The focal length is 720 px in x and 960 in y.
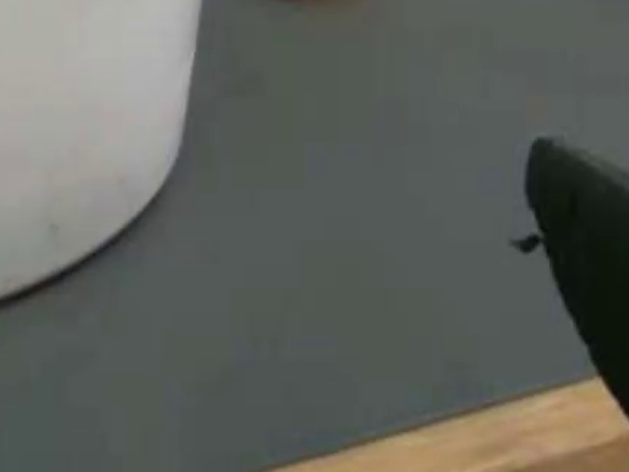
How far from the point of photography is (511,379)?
0.660ft

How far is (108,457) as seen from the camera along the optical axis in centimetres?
16.7

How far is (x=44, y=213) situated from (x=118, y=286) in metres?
0.03

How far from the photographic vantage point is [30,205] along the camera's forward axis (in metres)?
0.18

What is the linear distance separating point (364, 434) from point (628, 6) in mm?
318

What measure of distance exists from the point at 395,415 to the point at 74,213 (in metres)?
0.09

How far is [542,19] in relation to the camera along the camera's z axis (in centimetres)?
39.5

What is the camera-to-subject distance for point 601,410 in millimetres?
198

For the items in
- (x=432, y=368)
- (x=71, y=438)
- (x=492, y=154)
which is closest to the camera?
(x=71, y=438)

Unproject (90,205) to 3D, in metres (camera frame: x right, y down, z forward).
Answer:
(-0.063, -0.006, 0.195)

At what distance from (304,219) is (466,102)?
0.11 m

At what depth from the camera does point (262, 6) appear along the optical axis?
38.1 centimetres

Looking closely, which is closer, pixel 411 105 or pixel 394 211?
pixel 394 211

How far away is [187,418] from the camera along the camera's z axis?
17.8 centimetres

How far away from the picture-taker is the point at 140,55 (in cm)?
18.7

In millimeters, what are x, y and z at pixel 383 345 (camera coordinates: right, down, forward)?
(18, 22, 206)

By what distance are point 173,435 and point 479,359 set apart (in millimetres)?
85

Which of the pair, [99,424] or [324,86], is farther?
[324,86]

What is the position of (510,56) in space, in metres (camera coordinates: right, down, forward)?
(0.092, -0.065, 0.358)

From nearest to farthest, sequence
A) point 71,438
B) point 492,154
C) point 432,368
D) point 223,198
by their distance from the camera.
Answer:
point 71,438 → point 432,368 → point 223,198 → point 492,154

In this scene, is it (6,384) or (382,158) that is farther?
(382,158)

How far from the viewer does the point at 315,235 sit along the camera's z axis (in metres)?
0.24

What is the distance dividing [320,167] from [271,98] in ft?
0.16
